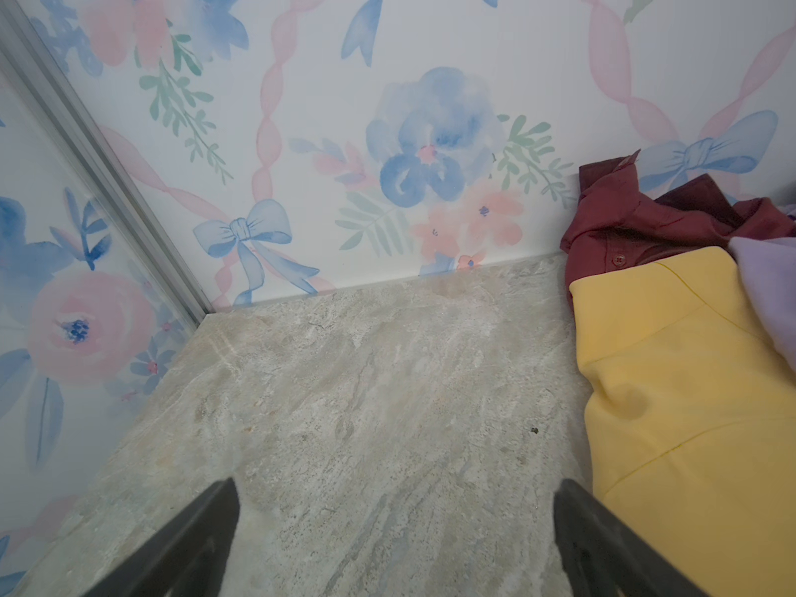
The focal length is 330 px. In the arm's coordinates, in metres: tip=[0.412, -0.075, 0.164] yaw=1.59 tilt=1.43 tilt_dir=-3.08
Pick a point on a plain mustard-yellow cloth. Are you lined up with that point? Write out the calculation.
Plain mustard-yellow cloth: pixel (738, 467)
Where the gripper would land, going straight down: below the image
Error right in the image ≈ 0.151 m
Error up in the image ≈ 0.041 m
Image right, in the arm's axes = (cos(yaw), sin(yaw)) = (cos(1.59), sin(1.59)) = (-0.019, 1.000)
Image up, in the arm's axes = (-sin(yaw), cos(yaw)) = (-1.000, -0.019)
Move = error right × image right + error up × image up = 0.151 × (-0.019, 1.000) + 0.041 × (-1.000, -0.019) = (-0.044, 0.150) m
New position = tip + move = (0.412, -0.075) + (-0.044, 0.150) = (0.368, 0.075) m
Distance to move = √((-0.044)² + 0.150²) = 0.156 m
Lined up (within 0.02 m)? 0.156 ≥ 0.02, so no
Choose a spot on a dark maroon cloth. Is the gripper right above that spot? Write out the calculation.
Dark maroon cloth: pixel (626, 231)
Where the gripper would land, going straight down: below the image
Error right in the image ≈ 0.221 m
Error up in the image ≈ 0.266 m
Image right, in the arm's axes = (cos(yaw), sin(yaw)) = (cos(1.59), sin(1.59)) = (-0.019, 1.000)
Image up, in the arm's axes = (-sin(yaw), cos(yaw)) = (-1.000, -0.019)
Move = error right × image right + error up × image up = 0.221 × (-0.019, 1.000) + 0.266 × (-1.000, -0.019) = (-0.270, 0.216) m
New position = tip + move = (0.412, -0.075) + (-0.270, 0.216) = (0.142, 0.141) m
Distance to move = √((-0.270)² + 0.216²) = 0.346 m
Lined up (within 0.02 m)? 0.346 ≥ 0.02, so no
